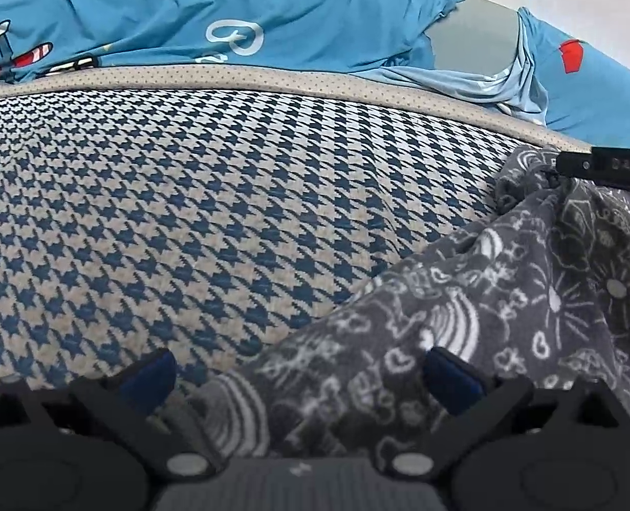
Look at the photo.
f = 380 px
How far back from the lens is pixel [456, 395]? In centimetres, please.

around 11 centimetres

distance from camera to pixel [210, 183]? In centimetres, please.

around 29 centimetres

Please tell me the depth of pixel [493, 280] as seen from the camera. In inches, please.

around 8 inches

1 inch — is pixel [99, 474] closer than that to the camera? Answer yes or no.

no

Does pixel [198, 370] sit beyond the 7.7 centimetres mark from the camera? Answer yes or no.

yes

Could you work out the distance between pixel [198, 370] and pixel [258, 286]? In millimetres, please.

around 67 millimetres

